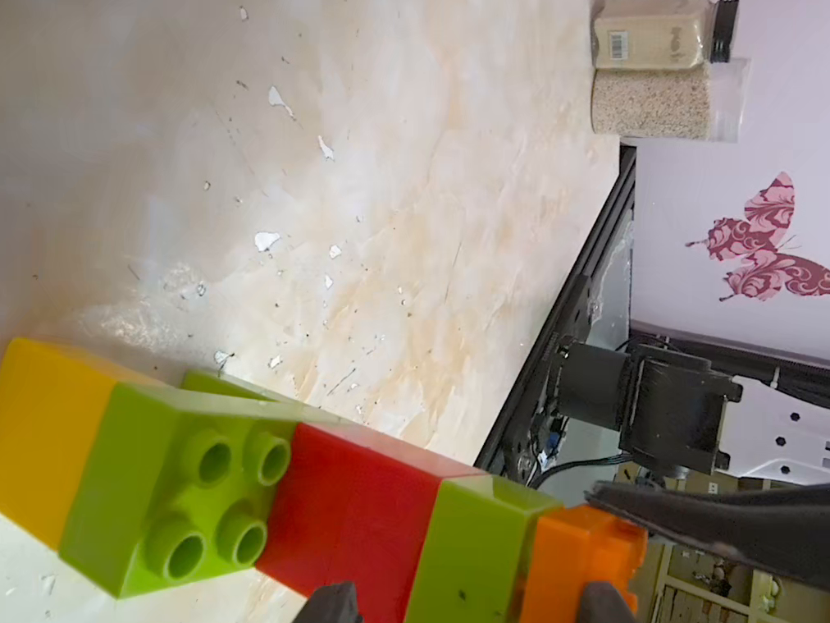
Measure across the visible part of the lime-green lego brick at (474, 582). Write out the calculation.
Physical span ≈ 2.0 cm
Edges: (419, 564), (518, 597)
Apparent span = sqrt((518 - 419)^2 + (597 - 564)^2) = 104 px
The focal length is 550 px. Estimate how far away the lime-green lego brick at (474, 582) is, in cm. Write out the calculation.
Distance = focal length * physical span / apparent span = 550 * 2.0 / 104 = 10.6 cm
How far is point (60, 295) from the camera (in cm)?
13.0
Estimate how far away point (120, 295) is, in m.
0.143
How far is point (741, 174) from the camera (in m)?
0.637
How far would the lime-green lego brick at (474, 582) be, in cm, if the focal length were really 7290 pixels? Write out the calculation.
Distance = focal length * physical span / apparent span = 7290 * 2.0 / 104 = 140.2 cm
